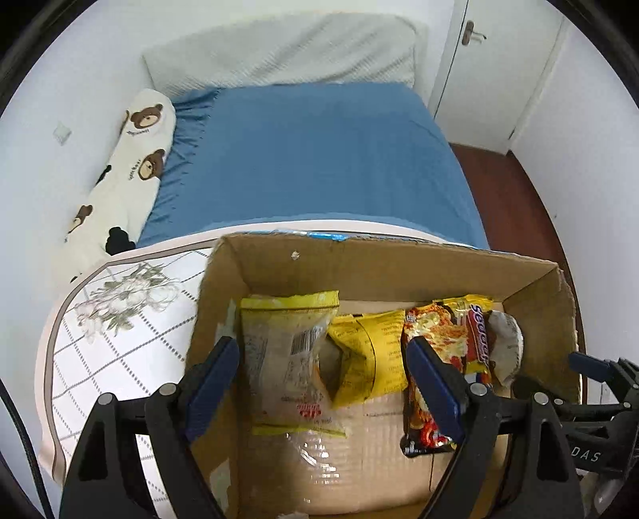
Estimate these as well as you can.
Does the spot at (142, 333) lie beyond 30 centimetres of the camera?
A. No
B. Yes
A
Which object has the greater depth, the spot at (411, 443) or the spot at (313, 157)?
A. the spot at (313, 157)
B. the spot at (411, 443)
A
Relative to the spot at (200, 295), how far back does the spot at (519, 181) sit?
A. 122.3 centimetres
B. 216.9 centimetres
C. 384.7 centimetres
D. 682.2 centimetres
A
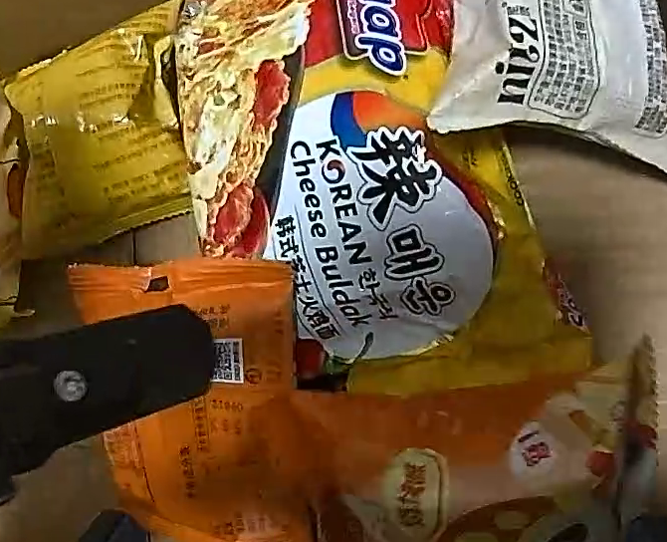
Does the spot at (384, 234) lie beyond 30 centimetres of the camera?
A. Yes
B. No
B
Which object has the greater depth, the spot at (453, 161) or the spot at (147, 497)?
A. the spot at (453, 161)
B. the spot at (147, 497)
B
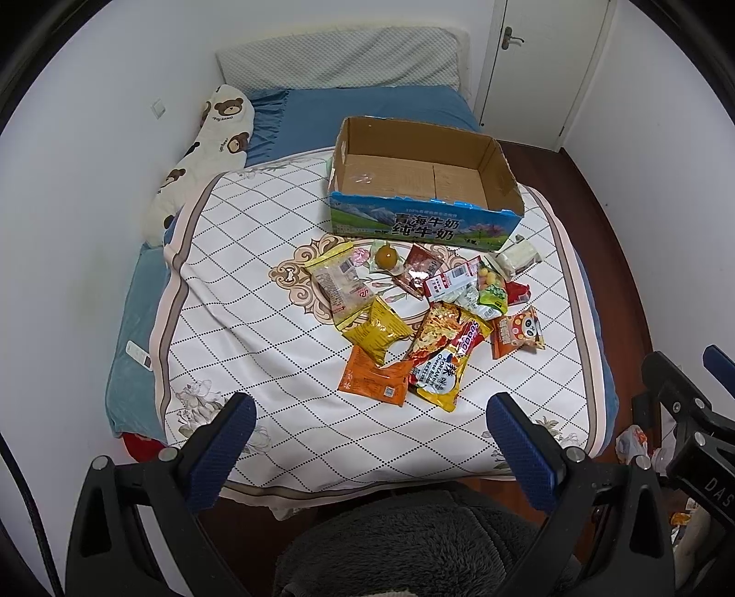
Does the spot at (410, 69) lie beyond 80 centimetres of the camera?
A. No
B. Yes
B
